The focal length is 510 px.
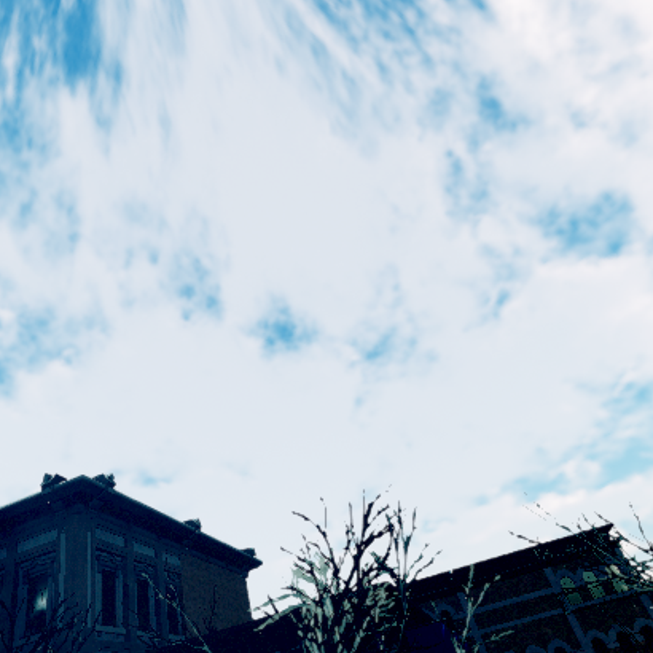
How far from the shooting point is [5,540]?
12258 millimetres

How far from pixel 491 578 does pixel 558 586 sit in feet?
8.98

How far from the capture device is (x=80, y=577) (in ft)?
37.1

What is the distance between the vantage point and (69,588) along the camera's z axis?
11035 mm

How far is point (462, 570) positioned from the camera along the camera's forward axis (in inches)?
960

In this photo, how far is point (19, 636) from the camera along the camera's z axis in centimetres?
1082

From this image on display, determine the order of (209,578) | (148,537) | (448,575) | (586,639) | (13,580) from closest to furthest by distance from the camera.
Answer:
(13,580), (148,537), (209,578), (586,639), (448,575)

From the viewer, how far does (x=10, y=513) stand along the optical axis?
12.2m

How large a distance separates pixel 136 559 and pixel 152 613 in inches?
64.4

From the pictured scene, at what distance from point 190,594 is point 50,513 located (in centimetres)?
602

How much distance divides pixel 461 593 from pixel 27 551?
19548 millimetres

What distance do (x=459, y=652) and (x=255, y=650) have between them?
497cm

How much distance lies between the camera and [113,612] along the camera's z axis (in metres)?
12.1

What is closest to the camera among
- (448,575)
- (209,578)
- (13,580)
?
(13,580)

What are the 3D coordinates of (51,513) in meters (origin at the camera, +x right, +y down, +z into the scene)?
(-7.31, 5.12, 12.29)

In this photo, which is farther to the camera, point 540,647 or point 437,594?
point 437,594

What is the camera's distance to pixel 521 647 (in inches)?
870

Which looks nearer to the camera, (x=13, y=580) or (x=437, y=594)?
(x=13, y=580)

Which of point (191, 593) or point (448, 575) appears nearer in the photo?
point (191, 593)

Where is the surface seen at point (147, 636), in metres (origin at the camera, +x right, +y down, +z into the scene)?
(-5.02, 8.80, 12.89)

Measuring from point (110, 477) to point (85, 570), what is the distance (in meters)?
2.46

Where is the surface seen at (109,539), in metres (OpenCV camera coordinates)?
(-6.07, 6.08, 12.99)

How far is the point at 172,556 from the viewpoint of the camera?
15.8 m
